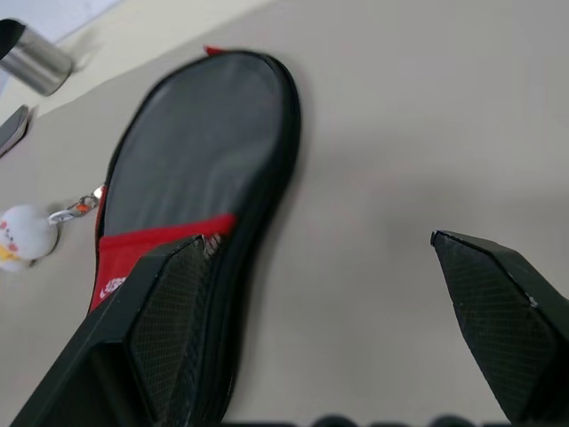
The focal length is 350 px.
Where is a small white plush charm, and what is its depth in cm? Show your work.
Location: (28, 236)
Endpoints: (28, 205), (28, 265)
Span in pixels = 265 - 205 = 60 px
Physical span ≈ 5.7 cm
Distance = focal length * physical span / span in pixels = 350 * 5.7 / 60 = 33.2 cm
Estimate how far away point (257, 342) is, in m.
0.177
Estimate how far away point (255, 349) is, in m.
0.176
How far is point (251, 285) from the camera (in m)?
0.192
